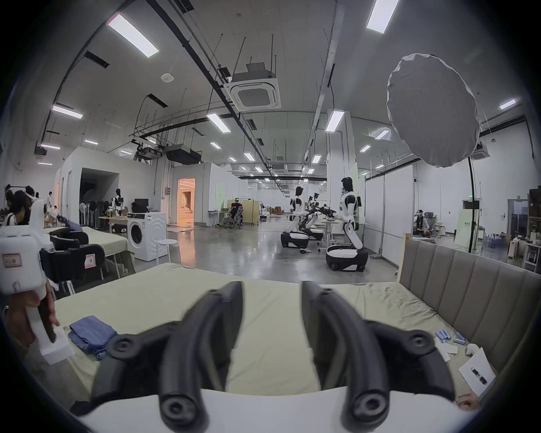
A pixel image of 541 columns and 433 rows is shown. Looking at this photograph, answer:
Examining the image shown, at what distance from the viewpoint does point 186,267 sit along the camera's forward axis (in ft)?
3.923

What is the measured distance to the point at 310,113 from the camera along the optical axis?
6.052 m

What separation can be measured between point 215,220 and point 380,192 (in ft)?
22.998

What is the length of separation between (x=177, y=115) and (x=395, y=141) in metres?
10.732

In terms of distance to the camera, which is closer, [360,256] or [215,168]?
[360,256]

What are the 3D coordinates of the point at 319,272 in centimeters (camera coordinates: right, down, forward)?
(80.7, 91.4, 245.9)

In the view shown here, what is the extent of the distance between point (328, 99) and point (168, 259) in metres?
7.100

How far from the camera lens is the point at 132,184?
5291mm

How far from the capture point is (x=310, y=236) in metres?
5.167

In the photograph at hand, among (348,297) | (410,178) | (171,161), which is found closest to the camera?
(348,297)

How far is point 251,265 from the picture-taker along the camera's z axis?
2835mm

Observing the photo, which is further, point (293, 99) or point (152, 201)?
point (152, 201)

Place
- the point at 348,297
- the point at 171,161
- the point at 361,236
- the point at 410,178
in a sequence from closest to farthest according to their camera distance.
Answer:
the point at 348,297
the point at 410,178
the point at 361,236
the point at 171,161

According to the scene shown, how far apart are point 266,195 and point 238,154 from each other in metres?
2.942

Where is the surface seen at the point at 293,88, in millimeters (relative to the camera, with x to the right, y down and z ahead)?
(817, -4501, 4455)

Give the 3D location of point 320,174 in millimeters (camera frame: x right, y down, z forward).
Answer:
(2736, -2336, 8326)

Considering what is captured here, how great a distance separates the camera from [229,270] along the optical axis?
2.529m

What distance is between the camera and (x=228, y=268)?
8.560 ft

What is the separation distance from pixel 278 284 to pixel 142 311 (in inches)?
33.49

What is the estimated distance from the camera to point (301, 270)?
2584 mm

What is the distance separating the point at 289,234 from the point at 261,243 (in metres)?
1.008

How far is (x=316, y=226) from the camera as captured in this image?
18.294 feet

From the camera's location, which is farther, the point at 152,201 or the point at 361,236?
the point at 152,201
